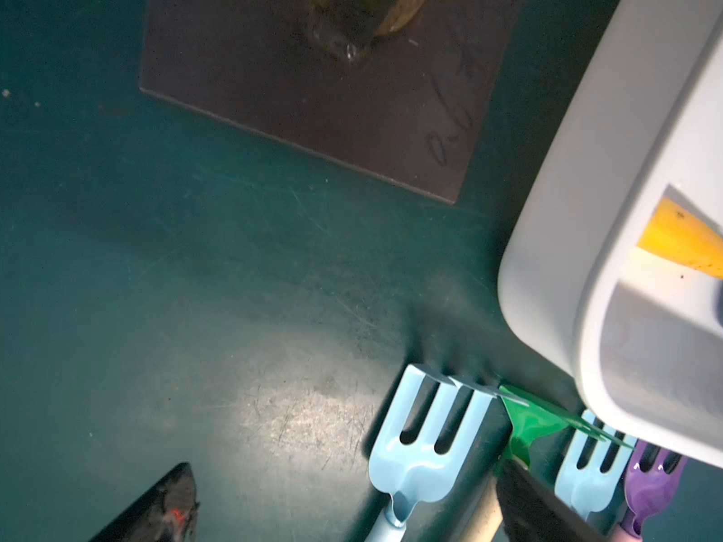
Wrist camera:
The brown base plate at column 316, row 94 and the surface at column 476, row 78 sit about 3.0 inches from each other.
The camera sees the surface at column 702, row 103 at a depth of 3.4 inches.
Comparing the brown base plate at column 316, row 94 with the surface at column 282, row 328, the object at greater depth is the surface at column 282, row 328.
